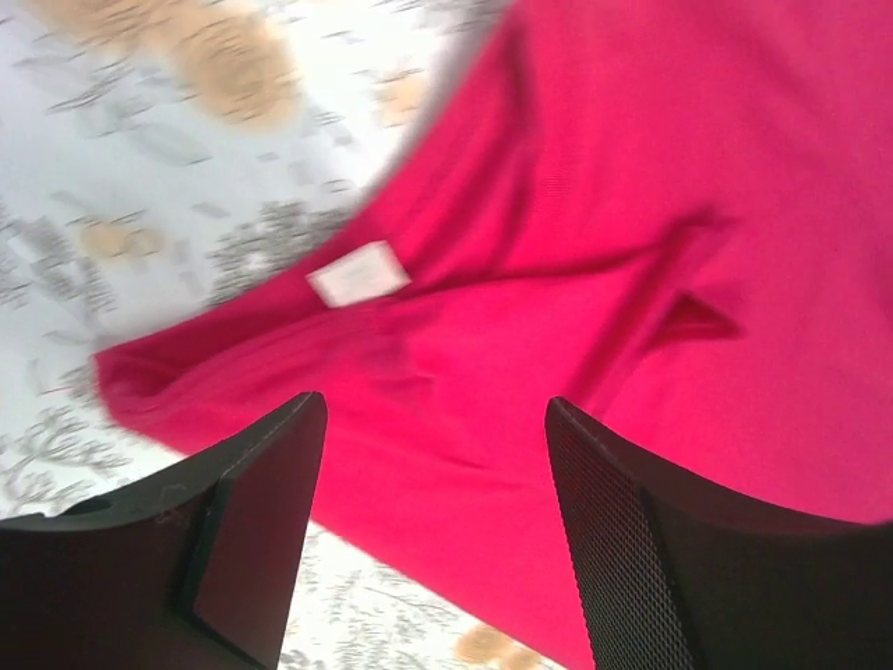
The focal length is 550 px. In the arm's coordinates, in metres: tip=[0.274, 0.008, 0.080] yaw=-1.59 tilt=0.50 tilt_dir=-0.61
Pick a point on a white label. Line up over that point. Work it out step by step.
White label: at (370, 272)
Where the gripper would land: (380, 309)
Error right in the image ≈ -0.003 m
Error up in the image ≈ 0.014 m
Image right, in the arm's axes = (cos(yaw), sin(yaw)) = (cos(-1.59), sin(-1.59)) = (-0.019, -1.000)
Image up, in the arm's axes = (-sin(yaw), cos(yaw)) = (1.000, -0.019)
Move = error right × image right + error up × image up = -0.003 × (-0.019, -1.000) + 0.014 × (1.000, -0.019) = (0.014, 0.003) m
New position = tip + move = (0.274, 0.008) + (0.014, 0.003) = (0.288, 0.011) m
Length of the move = √(0.014² + 0.003²) = 0.014 m
Lined up before moving (within 0.02 m)? 0.014 < 0.02, so yes
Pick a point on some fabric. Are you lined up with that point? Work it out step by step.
Fabric: at (631, 226)
Where the gripper would land: (380, 309)
Error right in the image ≈ 0.102 m
Error up in the image ≈ 0.026 m
Image right, in the arm's axes = (cos(yaw), sin(yaw)) = (cos(-1.59), sin(-1.59)) = (-0.019, -1.000)
Image up, in the arm's axes = (-sin(yaw), cos(yaw)) = (1.000, -0.019)
Move = error right × image right + error up × image up = 0.102 × (-0.019, -1.000) + 0.026 × (1.000, -0.019) = (0.024, -0.102) m
New position = tip + move = (0.274, 0.008) + (0.024, -0.102) = (0.298, -0.094) m
Length of the move = √(0.024² + (-0.102)²) = 0.105 m
Lined up (within 0.02 m)? 0.105 ≥ 0.02, so no
